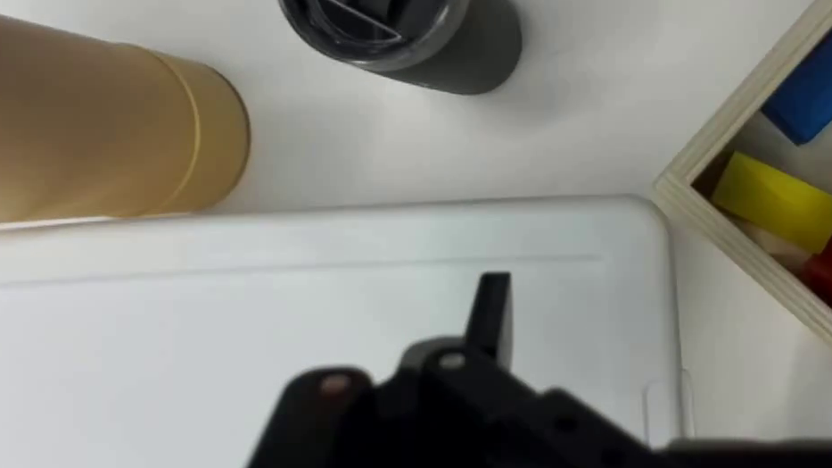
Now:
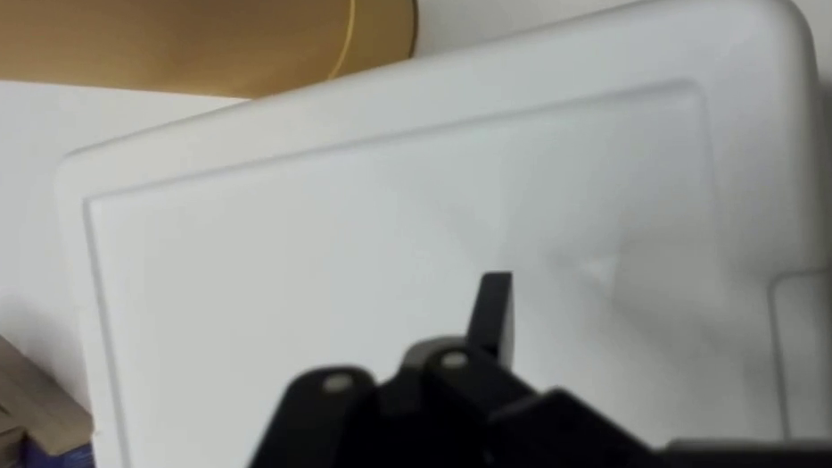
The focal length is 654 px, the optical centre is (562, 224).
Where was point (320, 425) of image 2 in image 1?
on the gripper
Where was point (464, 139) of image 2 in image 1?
[335, 296]
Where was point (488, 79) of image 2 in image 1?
[357, 256]
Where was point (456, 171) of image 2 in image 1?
[328, 317]
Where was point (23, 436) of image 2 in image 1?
out of view
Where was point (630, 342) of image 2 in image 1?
hidden
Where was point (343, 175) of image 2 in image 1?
[228, 316]
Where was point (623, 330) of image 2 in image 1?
hidden
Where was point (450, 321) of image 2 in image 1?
hidden
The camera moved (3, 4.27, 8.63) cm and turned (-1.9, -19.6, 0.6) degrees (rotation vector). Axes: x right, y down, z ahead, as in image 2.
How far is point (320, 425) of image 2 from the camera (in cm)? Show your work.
Match in image 1: it moves with the camera, so can't triangulate
Depth ≈ 9.8 cm
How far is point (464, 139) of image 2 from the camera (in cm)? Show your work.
Match in image 1: (335, 296)
Lens distortion: small
Corrected for the turn = (335, 296) rotated by (1.9, 19.6, -0.6) degrees = (568, 272)
Disparity in y = 272 - 139 = 133 px
Pixels from centre = 272 - 224 = 48 px
Depth = (focal length × move down - pixels from centre × move ahead) / disparity = (654 × 4.27 - 48 × 8.63) / 133 = (2792.58 - 414.24) / 133 = 2378.34 / 133 = 17.9 cm
